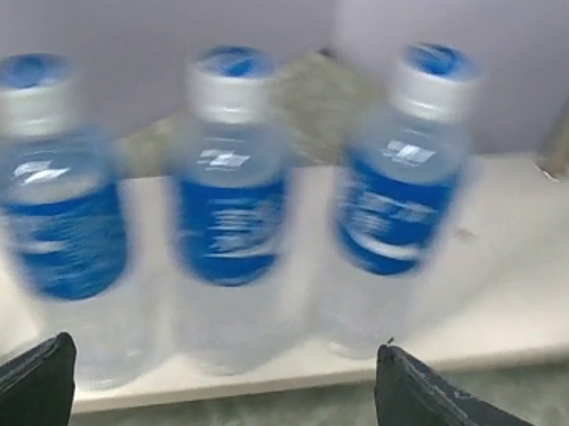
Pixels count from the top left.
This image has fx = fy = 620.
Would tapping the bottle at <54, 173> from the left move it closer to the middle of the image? yes
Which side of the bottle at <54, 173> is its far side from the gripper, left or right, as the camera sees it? left
